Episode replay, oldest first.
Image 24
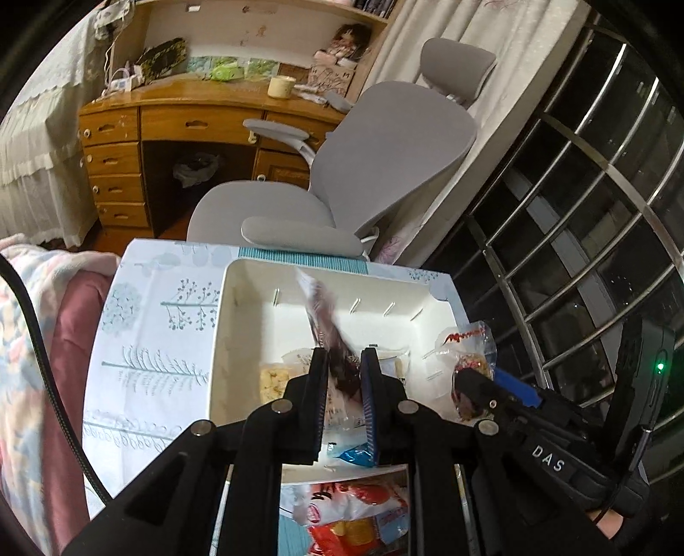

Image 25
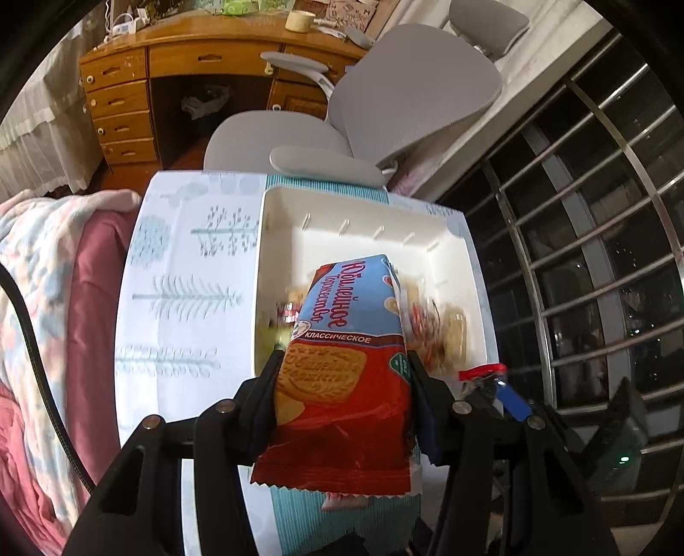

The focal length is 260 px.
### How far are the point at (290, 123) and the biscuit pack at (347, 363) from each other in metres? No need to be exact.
About 0.89 m.

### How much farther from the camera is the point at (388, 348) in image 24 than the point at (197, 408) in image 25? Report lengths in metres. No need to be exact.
0.13 m.

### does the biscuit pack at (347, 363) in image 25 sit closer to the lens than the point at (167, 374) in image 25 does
Yes.

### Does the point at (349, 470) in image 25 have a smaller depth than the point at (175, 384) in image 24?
Yes.

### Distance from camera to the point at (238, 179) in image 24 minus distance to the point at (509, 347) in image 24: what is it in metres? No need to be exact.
About 0.82 m.

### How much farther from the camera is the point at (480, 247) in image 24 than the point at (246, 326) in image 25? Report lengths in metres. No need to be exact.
0.31 m.

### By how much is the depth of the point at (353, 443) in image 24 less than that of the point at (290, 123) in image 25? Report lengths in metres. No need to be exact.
0.50 m.

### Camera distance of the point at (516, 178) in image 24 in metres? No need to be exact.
About 0.52 m.

